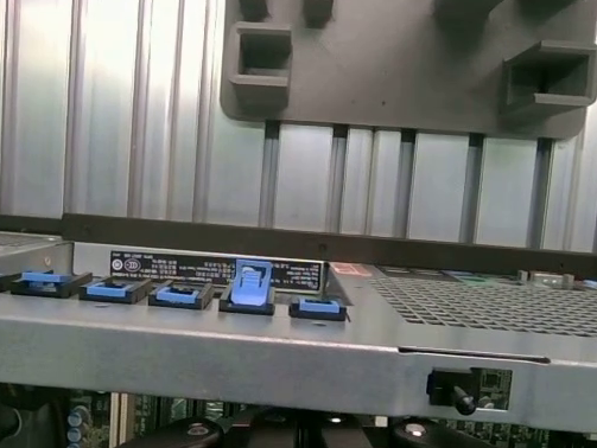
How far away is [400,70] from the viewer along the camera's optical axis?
0.895 feet

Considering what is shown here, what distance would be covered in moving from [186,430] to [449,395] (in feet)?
0.202

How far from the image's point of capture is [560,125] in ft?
0.906

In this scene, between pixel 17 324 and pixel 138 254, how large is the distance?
0.157 metres

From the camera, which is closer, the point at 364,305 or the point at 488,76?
the point at 364,305

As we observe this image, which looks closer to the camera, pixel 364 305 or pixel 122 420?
pixel 364 305

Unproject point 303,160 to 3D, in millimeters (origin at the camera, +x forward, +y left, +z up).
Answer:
(278, -3, 37)

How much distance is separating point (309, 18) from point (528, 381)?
227 millimetres

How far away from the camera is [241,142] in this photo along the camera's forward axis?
10.92 inches

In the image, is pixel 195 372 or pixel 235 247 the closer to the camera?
pixel 195 372

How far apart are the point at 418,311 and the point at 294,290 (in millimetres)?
112

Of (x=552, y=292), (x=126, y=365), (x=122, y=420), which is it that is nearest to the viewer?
(x=126, y=365)

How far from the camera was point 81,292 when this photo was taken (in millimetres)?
134

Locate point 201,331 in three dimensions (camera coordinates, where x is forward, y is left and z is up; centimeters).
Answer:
(11.2, 2.4, -2.6)

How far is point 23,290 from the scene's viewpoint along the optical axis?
0.130m

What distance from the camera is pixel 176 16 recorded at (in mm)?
273

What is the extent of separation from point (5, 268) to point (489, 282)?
226 mm

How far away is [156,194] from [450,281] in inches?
6.76

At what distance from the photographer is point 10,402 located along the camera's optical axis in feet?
0.653

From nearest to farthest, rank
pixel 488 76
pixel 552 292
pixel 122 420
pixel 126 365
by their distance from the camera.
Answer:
pixel 126 365, pixel 552 292, pixel 122 420, pixel 488 76

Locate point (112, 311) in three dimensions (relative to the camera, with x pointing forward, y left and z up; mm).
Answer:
(122, 50, -23)

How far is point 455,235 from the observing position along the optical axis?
28.3 centimetres

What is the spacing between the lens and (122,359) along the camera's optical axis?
10.9 centimetres
